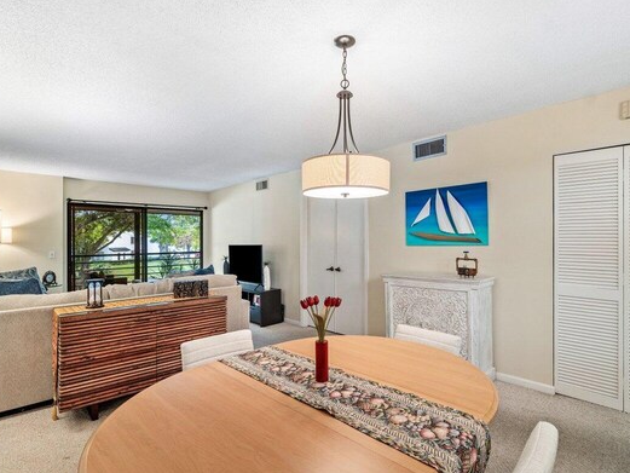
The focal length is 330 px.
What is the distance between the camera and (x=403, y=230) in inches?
157

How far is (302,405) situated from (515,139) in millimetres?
3187

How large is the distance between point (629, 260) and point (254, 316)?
456 cm

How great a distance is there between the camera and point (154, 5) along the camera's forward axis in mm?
1680

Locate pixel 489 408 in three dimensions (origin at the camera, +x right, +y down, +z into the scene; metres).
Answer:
(0.64, 0.64, 1.20)

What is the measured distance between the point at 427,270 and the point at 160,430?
3.25 m

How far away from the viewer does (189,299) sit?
311cm

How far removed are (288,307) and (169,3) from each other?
179 inches

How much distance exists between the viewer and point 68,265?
19.3 feet

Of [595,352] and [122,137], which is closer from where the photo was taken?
[595,352]

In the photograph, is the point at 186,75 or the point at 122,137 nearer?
the point at 186,75

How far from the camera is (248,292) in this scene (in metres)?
5.63

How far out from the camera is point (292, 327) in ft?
16.9

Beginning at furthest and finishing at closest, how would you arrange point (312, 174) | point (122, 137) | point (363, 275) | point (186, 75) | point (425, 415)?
point (363, 275) > point (122, 137) > point (186, 75) > point (312, 174) > point (425, 415)

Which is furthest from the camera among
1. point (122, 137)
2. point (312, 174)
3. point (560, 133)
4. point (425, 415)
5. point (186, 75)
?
point (122, 137)

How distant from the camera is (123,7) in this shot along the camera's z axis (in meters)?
1.70

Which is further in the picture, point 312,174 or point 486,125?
point 486,125

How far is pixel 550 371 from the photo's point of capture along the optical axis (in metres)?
2.92

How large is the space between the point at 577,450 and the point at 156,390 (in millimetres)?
2588

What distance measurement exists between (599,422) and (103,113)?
190 inches

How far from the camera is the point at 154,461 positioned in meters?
0.89

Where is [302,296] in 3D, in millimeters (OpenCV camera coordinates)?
(-202, 991, 5272)

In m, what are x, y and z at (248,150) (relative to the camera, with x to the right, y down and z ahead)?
(-0.88, -1.12, 4.28)
